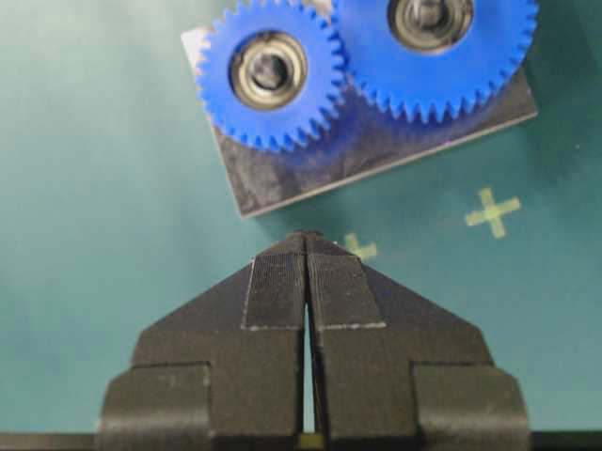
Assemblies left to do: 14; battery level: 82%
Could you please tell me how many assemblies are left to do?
There are 14 assemblies left to do.
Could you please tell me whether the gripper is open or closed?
The gripper is closed.
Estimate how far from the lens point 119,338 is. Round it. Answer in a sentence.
Its depth is about 33 centimeters.
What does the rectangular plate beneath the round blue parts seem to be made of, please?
Grey metal
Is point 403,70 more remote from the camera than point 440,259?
no
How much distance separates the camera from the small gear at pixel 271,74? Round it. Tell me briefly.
24 centimeters from the camera.
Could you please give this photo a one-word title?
Gears
